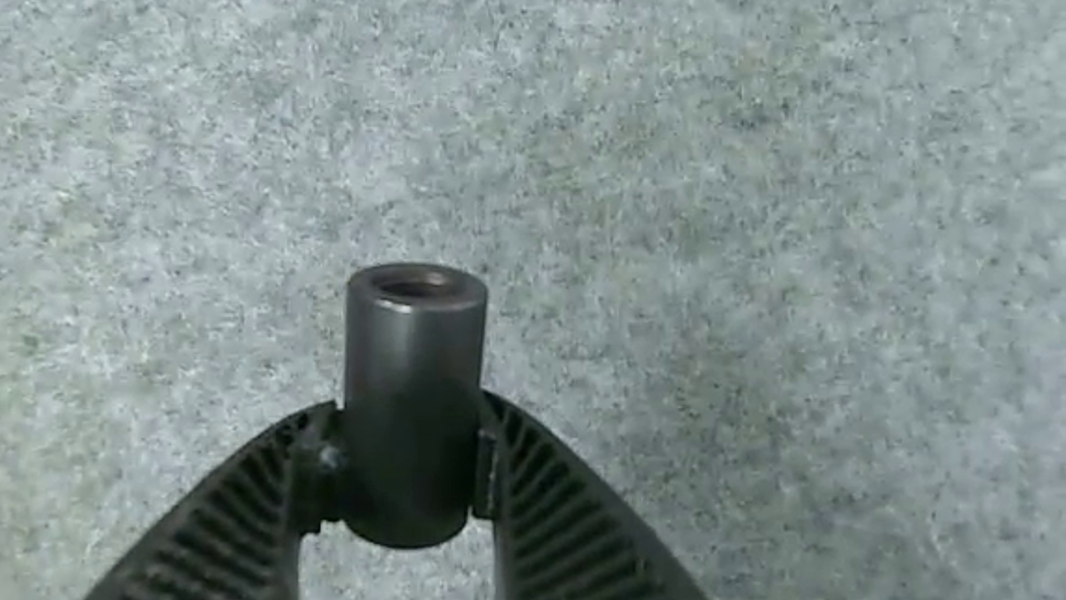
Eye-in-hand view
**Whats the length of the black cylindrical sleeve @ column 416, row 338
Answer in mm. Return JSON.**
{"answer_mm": 41}

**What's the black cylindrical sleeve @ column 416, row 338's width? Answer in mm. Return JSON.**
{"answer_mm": 19}

